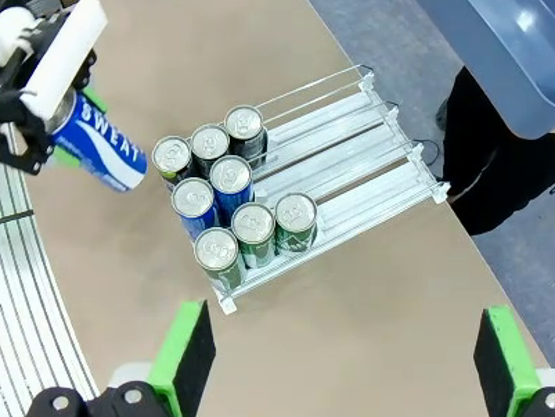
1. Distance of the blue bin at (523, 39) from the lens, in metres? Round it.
0.59 metres
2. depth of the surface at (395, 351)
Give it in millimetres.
668 millimetres
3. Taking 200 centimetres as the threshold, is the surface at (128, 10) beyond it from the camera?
no
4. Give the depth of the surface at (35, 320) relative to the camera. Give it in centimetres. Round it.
82 centimetres
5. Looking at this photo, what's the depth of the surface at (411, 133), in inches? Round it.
71 inches
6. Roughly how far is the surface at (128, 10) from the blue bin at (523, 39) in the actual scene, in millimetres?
710 millimetres
